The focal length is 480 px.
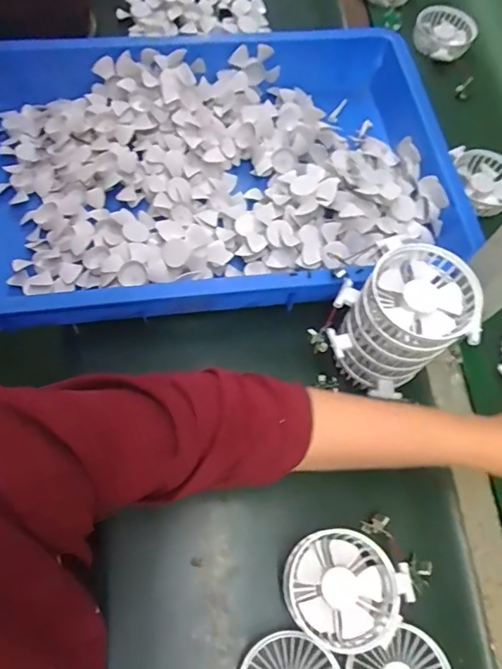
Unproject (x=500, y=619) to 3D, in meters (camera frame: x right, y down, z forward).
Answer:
(0.224, 0.257, 0.440)

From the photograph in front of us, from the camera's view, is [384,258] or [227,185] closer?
[384,258]

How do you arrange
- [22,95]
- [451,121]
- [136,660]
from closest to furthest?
[136,660]
[22,95]
[451,121]

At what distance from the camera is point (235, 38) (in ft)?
2.063

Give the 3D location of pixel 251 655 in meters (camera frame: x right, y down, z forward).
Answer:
(0.000, 0.271, 0.400)

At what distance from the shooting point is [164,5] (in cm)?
71.9

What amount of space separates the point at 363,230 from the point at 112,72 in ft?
1.234

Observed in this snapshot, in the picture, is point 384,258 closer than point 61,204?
Yes

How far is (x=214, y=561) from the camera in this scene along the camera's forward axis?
1.441ft

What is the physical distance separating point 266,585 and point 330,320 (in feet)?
0.830

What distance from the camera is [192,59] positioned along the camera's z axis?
61.9cm

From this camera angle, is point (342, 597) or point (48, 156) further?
point (48, 156)

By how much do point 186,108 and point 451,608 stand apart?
2.000 ft

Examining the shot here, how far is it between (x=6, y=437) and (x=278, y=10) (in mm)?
930

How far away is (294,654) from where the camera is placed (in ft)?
1.334

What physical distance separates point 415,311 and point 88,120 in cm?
45.3

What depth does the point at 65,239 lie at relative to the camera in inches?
20.98

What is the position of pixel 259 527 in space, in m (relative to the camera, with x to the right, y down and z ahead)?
(0.007, 0.185, 0.456)

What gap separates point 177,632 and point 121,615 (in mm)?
50

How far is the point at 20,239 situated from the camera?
544 mm

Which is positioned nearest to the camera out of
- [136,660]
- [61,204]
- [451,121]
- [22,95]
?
[136,660]

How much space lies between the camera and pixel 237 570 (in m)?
0.440

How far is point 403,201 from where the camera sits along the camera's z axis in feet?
1.846
